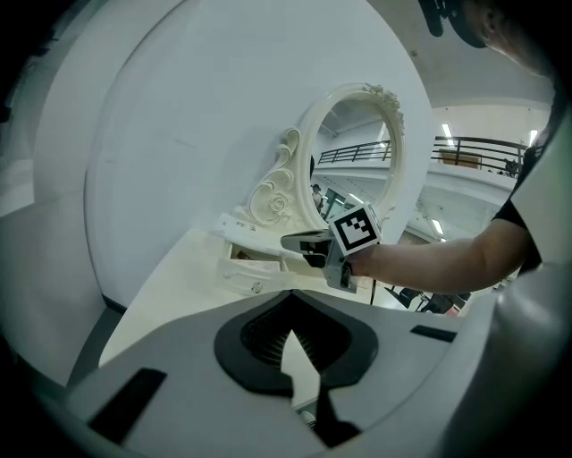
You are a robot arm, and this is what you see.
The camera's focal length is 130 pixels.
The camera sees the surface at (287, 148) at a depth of 14.5 in.
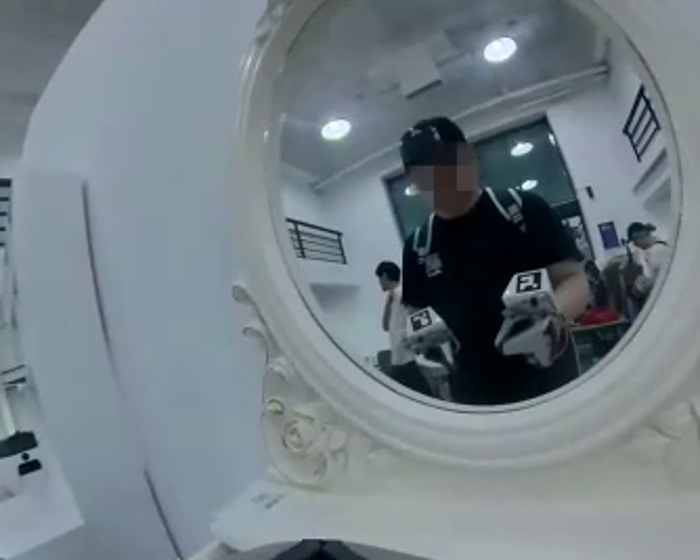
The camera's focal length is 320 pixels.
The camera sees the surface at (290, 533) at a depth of 11.1 in.
